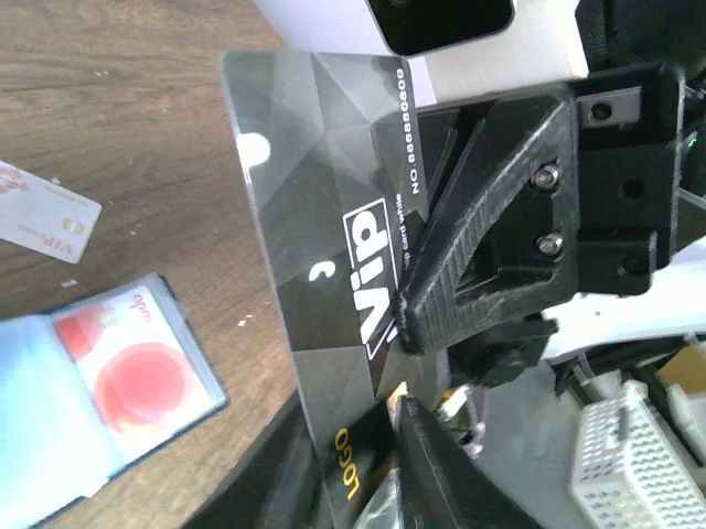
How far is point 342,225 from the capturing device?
0.079m

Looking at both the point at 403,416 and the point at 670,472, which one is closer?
the point at 403,416

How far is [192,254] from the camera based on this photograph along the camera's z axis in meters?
0.342

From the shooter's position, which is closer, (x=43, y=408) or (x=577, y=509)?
(x=43, y=408)

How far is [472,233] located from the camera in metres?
0.099

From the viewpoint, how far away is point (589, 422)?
0.673m

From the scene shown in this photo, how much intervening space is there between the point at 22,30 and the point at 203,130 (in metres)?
0.149

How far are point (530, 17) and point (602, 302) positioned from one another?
293mm

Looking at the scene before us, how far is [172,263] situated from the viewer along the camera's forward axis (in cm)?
32.6

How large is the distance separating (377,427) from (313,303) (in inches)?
1.38

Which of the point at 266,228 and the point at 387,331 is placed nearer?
the point at 266,228

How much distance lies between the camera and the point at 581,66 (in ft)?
0.416

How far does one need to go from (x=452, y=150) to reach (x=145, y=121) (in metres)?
0.340

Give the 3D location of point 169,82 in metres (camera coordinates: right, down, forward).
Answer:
(-0.185, -0.183, 0.420)

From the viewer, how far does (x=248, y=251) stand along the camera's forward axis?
0.385 m

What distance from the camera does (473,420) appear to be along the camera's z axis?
1.603 feet

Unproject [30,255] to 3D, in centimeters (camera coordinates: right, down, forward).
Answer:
(-19.8, -0.8, 25.9)

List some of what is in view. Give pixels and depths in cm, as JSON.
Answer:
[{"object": "white card", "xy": [44, 220], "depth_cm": 27.4}]
